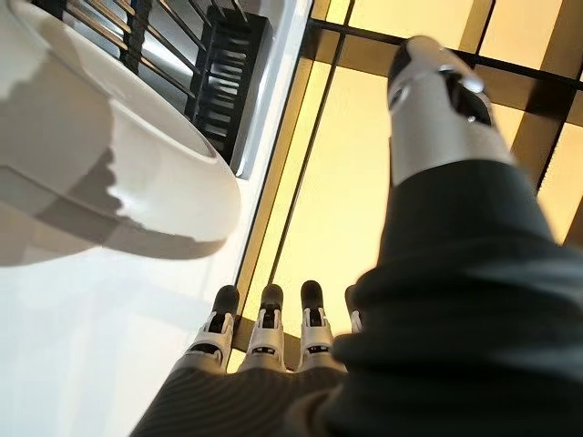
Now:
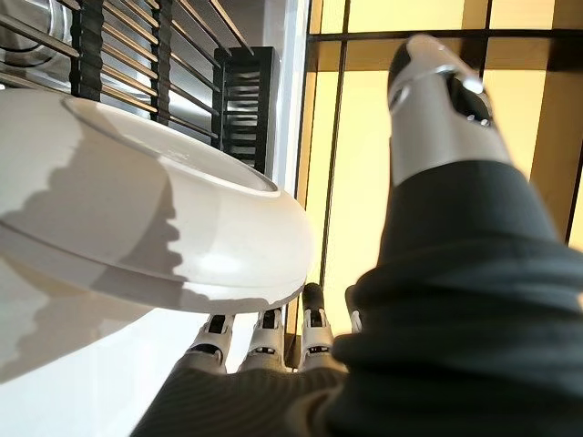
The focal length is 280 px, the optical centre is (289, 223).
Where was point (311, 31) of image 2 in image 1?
[314, 15]
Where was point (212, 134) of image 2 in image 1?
[189, 92]
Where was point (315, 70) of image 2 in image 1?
[312, 58]
